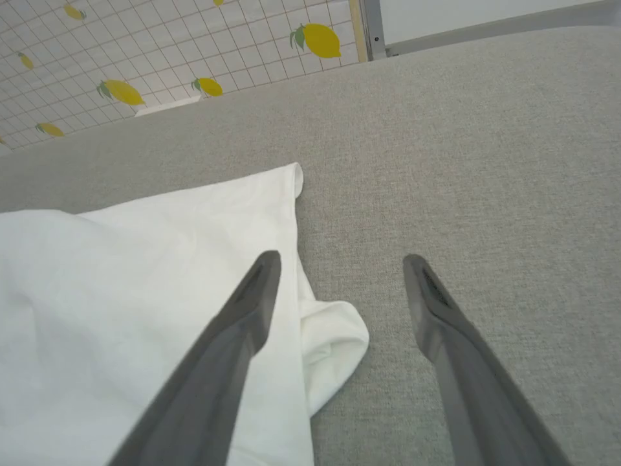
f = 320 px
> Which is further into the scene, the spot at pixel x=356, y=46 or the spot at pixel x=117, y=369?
The spot at pixel x=356, y=46.
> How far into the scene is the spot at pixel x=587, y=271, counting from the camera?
Approximately 15.8 cm.
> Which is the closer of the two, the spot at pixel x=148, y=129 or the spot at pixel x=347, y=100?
The spot at pixel x=347, y=100.
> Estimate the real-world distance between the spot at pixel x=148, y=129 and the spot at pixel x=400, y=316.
Approximately 36.7 cm.
